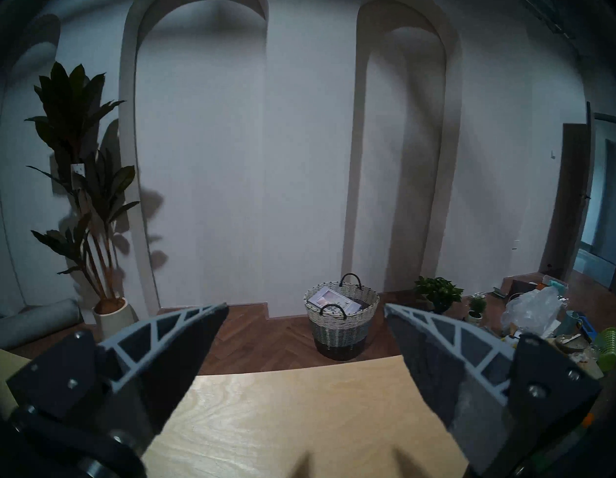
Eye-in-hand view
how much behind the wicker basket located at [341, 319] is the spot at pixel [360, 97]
Just about 37cm.
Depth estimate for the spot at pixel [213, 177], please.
I'd estimate 146cm.
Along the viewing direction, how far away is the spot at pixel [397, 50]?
145cm.
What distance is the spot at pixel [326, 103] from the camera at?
The spot at pixel [326, 103] sits about 129cm away.
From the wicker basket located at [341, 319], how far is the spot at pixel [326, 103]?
About 116cm, straight-line.
